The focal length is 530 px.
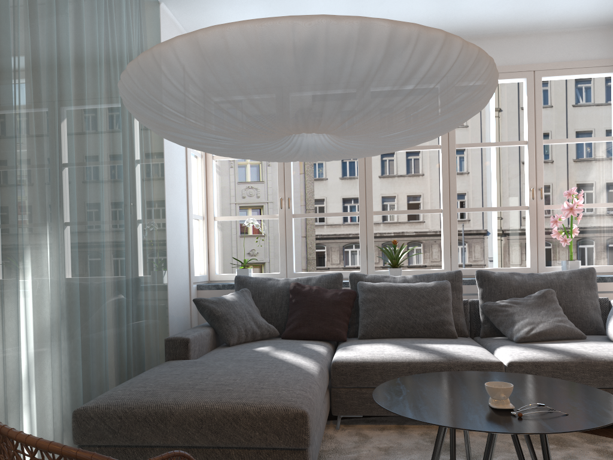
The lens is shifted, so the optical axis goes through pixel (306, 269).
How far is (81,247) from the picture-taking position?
2.58 meters

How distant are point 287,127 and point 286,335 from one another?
2007 millimetres

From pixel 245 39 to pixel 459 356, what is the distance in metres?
2.14

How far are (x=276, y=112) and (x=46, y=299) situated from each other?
1333mm

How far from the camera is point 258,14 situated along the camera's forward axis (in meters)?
3.86

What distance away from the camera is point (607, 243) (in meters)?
47.1

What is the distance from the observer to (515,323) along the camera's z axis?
11.2 feet

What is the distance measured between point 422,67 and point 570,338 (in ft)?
7.81

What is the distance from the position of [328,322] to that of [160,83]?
2237 mm

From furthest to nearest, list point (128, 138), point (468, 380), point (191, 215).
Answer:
point (191, 215), point (128, 138), point (468, 380)

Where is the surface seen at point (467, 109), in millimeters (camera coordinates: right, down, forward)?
(596, -593, 1964)

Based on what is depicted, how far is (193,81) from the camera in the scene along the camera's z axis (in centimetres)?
163

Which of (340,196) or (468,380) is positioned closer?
(468,380)

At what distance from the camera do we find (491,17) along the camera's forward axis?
4015 mm

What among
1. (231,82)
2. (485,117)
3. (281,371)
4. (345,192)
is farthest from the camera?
(345,192)

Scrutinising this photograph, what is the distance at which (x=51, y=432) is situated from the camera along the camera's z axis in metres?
2.31

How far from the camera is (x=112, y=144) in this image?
293 cm

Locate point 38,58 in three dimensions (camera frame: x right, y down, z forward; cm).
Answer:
(-115, -90, 227)

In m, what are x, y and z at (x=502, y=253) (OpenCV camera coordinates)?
(19.10, -1.58, 51.58)

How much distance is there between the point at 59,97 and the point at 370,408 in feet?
7.29

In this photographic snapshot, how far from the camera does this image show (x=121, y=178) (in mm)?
3029

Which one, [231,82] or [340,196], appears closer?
[231,82]

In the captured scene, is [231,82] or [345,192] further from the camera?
[345,192]
